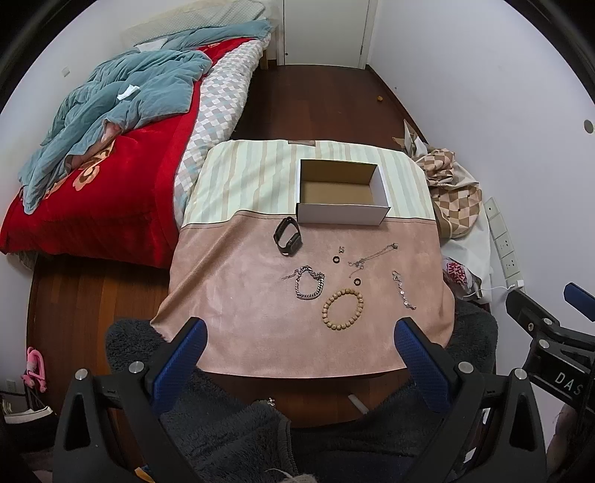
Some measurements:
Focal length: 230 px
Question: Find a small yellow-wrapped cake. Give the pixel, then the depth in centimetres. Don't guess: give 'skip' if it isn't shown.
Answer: skip

Question: is the black watch closer than 110 cm to the camera
Don't guess: give 'skip' if it isn't shown.
Answer: Yes

Question: Checking: how far is pixel column 369, row 92 from the cloth-covered table near column 238, row 290? Don't guess: give 'skip' if it isn't shown.
Answer: 198.9 cm

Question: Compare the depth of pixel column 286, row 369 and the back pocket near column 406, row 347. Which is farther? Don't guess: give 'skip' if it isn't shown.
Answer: skip

Question: pixel column 166, row 99 or pixel column 235, row 234 nearer to camera
Answer: Pixel column 235, row 234

